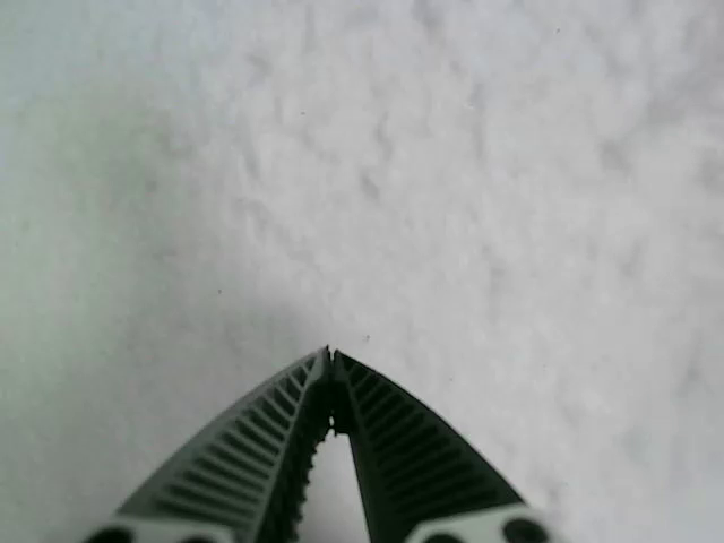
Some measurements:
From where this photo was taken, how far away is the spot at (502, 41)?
0.135 meters
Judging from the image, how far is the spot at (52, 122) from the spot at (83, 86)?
0.015 meters
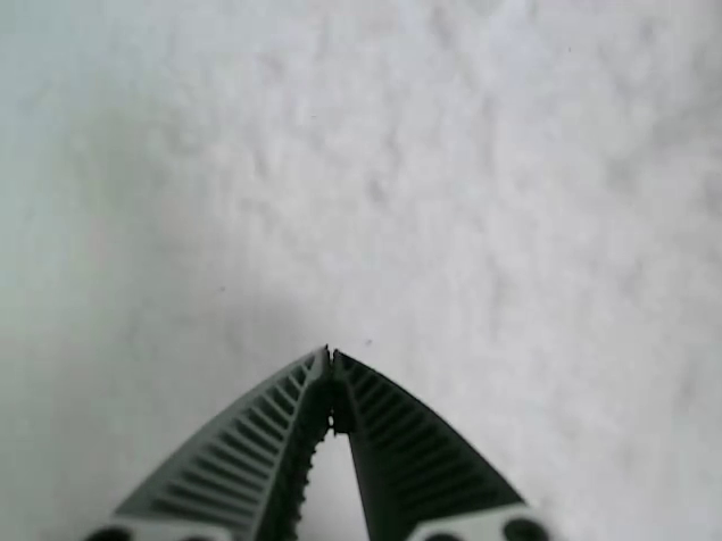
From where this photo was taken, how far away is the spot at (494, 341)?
0.140 meters
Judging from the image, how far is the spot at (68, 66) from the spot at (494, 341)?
0.151 meters
